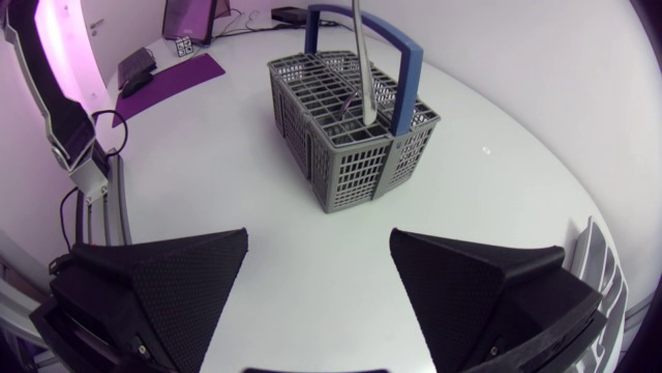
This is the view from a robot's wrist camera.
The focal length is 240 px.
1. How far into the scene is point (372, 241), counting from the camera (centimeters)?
27.5 centimeters.
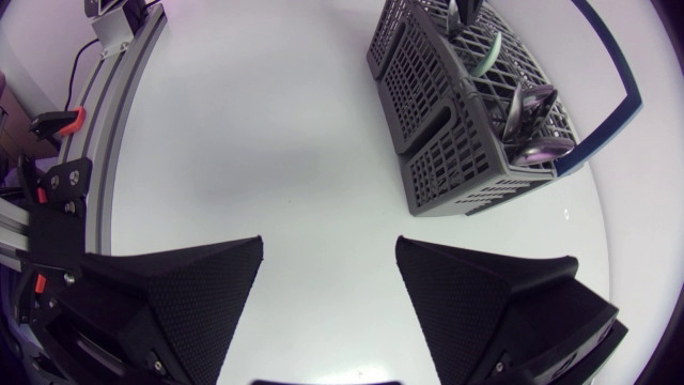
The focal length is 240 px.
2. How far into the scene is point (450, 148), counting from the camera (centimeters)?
15.2 centimeters.
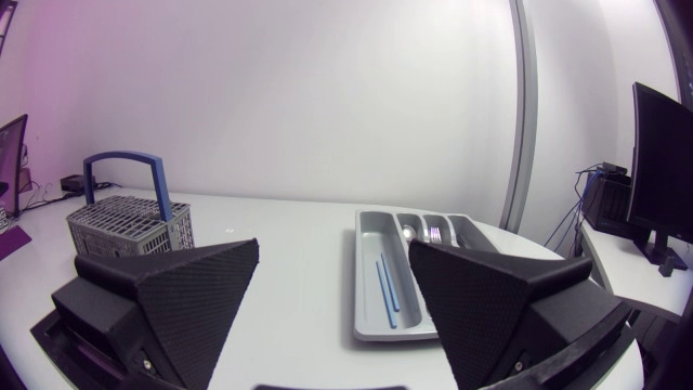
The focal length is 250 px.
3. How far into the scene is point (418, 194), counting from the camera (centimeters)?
82.7 centimeters.
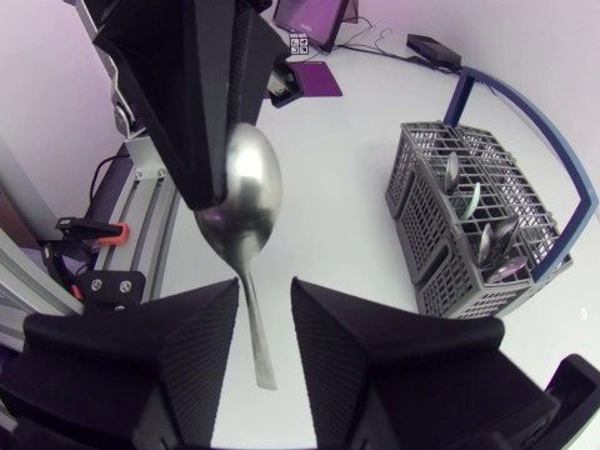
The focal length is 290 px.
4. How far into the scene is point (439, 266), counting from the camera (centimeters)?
26.6 centimeters.
